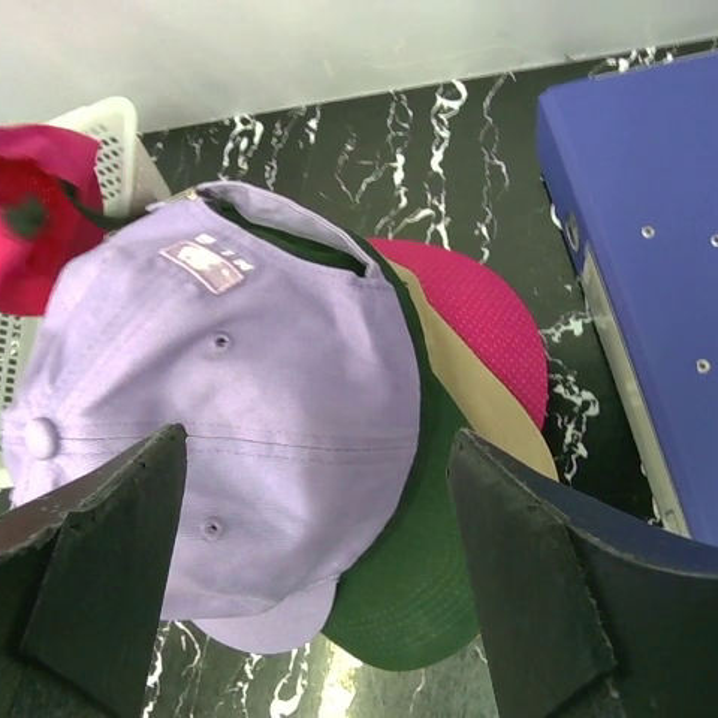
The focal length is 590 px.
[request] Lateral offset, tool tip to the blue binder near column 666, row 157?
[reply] Around 20.9 cm to the right.
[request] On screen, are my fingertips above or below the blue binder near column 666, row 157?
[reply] The fingertips appear below the blue binder near column 666, row 157 in the photo.
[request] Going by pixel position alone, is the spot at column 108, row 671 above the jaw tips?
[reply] No.
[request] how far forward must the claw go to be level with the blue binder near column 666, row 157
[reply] 23.4 cm ahead.
